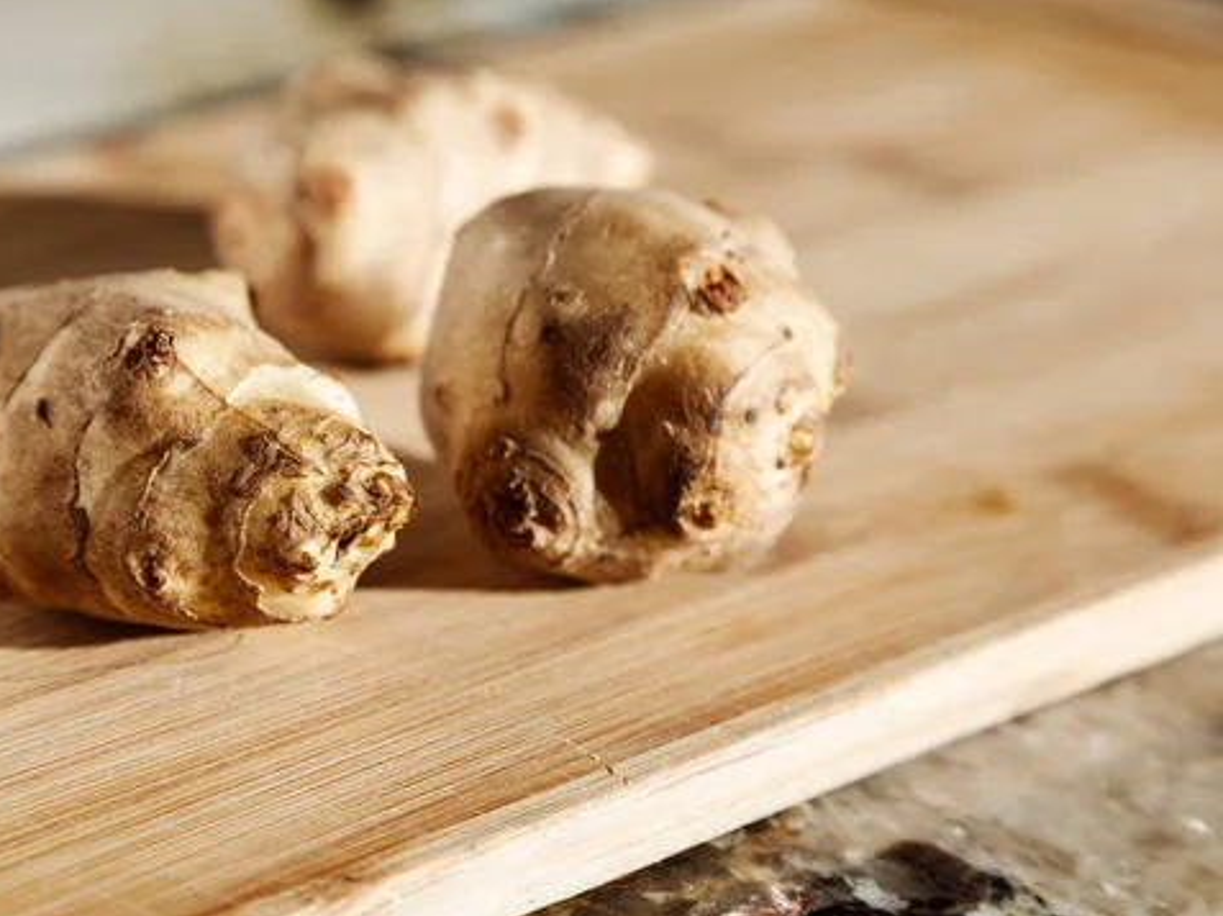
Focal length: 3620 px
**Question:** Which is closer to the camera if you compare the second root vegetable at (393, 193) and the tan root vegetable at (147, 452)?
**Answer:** Looking at the second root vegetable at (393, 193) and the tan root vegetable at (147, 452), what sits nearer the lens is the tan root vegetable.

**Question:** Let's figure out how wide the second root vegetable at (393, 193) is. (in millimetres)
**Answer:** A grasp on the second root vegetable at (393, 193) requires a jaw opening of about 42 millimetres.

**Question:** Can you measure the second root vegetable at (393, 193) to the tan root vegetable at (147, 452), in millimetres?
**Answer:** The second root vegetable at (393, 193) and the tan root vegetable at (147, 452) are 96 millimetres apart.

